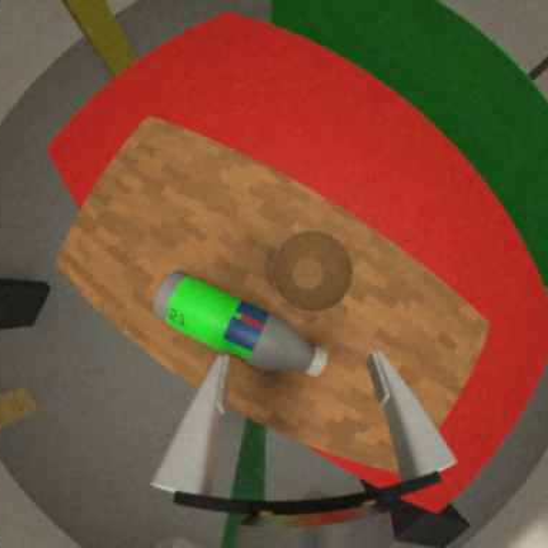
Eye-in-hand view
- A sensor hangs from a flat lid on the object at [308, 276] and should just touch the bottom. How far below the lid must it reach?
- roughly 3.4 cm
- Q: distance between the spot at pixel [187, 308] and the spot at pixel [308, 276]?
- roughly 13.3 cm
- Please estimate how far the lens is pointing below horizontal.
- roughly 85°
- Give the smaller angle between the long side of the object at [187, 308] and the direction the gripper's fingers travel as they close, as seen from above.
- roughly 25°
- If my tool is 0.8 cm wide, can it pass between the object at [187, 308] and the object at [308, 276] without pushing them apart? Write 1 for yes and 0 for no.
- 1
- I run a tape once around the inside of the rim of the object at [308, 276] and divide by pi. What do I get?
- roughly 7.9 cm
